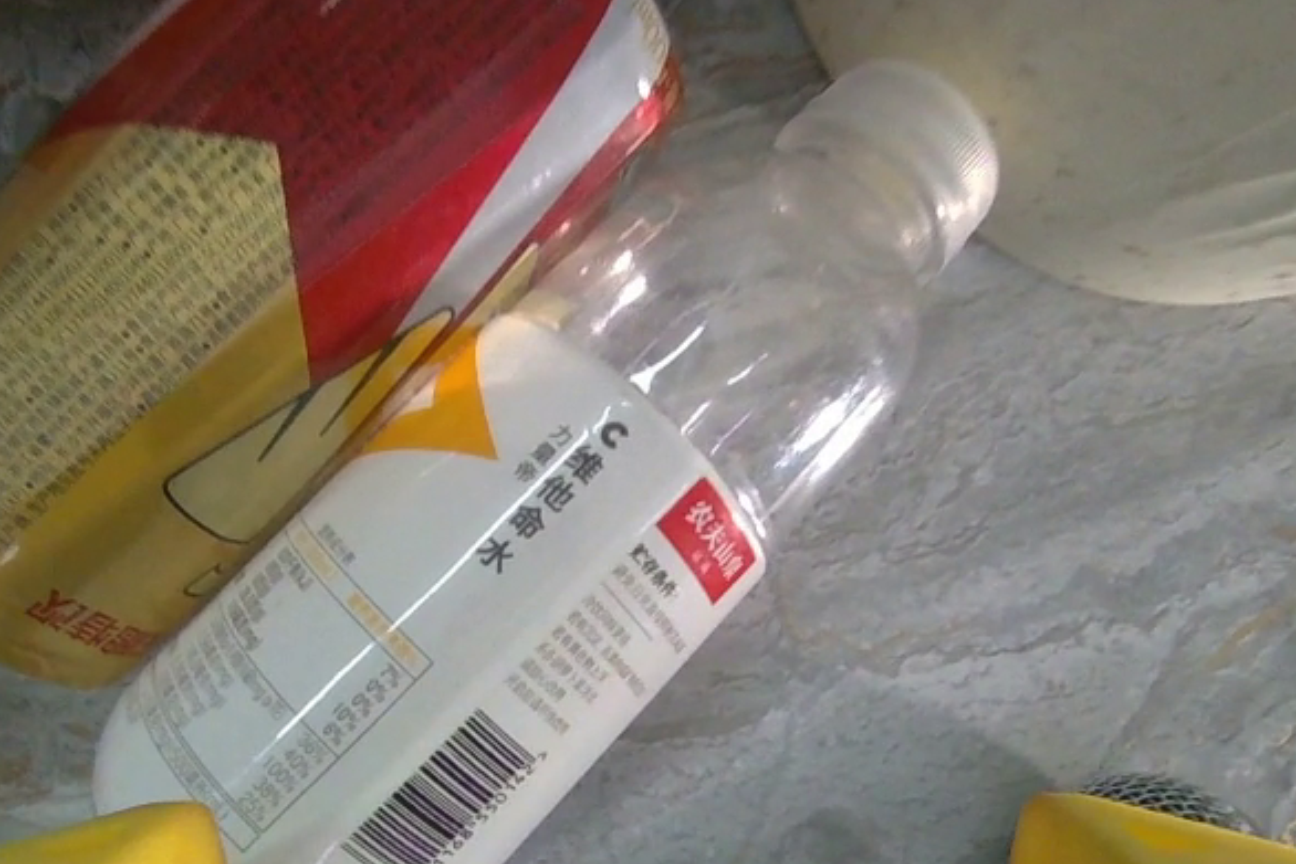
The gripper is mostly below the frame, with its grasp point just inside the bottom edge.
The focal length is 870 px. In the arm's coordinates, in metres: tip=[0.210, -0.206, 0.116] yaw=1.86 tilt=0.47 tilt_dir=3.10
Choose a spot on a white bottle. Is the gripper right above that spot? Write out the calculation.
White bottle: at (527, 657)
Going straight down, the gripper lands at: (570, 753)
Gap right in the picture ≈ -0.007 m
Gap up in the picture ≈ 0.016 m
Picture right, in the arm's axes = (cos(yaw), sin(yaw)) = (cos(1.86), sin(1.86)) = (-0.285, 0.958)
Picture up, in the arm's axes = (-sin(yaw), cos(yaw)) = (-0.958, -0.285)
Move = gap right · picture right + gap up · picture up = -0.007 · (-0.285, 0.958) + 0.016 · (-0.958, -0.285) = (-0.013, -0.011) m
New position = tip + move = (0.210, -0.206) + (-0.013, -0.011) = (0.197, -0.217) m
Distance to move = √((-0.013)² + (-0.011)²) = 0.017 m
Lined up (within 0.02 m)? 0.017 < 0.02, so yes
